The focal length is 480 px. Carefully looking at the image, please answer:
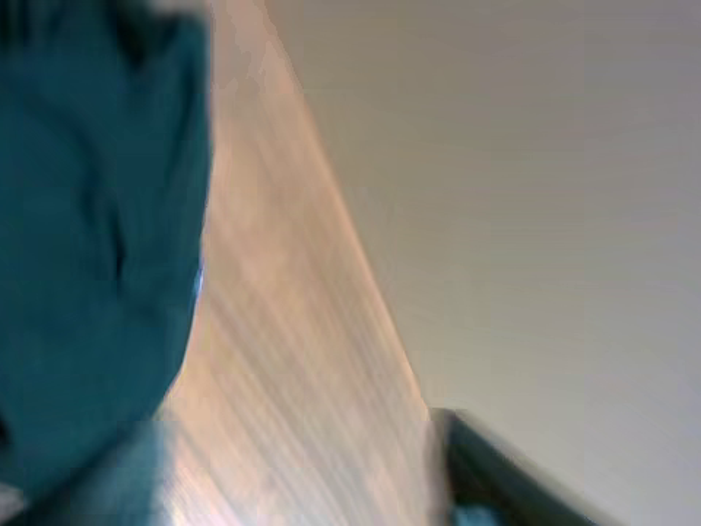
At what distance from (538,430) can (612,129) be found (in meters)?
0.40

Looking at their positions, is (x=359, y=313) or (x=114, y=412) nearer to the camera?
(x=114, y=412)

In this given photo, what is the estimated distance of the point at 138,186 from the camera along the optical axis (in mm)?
348

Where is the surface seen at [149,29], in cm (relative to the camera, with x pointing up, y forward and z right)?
(19.3, 37.6, -16.6)

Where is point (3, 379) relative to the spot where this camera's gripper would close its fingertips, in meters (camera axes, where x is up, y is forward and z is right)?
(-0.036, 0.167, -0.197)

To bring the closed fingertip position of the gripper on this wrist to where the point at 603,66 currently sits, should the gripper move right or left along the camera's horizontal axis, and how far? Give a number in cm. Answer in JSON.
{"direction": "right", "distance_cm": 21.7}

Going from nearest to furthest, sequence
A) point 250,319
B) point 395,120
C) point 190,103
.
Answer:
point 190,103 < point 250,319 < point 395,120

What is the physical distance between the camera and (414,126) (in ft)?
1.67

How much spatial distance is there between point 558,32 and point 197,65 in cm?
31.0

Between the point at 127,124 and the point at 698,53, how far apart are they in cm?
43.2

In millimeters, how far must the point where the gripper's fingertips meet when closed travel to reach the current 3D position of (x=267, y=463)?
391

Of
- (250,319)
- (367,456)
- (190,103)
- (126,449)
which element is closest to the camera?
(126,449)

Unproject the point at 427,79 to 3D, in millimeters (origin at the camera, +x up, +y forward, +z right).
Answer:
(182, 478, 74)

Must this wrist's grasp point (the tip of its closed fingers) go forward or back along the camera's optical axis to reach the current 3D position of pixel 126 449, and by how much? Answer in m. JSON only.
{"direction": "back", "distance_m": 0.021}

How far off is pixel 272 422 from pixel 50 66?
352 mm

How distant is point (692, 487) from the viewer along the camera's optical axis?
57.8 cm

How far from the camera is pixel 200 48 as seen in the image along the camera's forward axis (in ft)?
1.40

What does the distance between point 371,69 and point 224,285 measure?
0.891 feet

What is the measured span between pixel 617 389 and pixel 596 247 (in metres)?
0.18

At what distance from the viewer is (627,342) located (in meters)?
0.52

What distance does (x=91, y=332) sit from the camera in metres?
0.31

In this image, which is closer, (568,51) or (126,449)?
(126,449)

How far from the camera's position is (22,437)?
0.27 meters

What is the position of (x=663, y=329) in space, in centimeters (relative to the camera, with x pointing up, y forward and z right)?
(-6.6, 49.8, 30.9)

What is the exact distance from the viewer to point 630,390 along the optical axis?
551 mm

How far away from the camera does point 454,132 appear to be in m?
0.49

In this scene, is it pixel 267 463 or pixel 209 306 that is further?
pixel 267 463
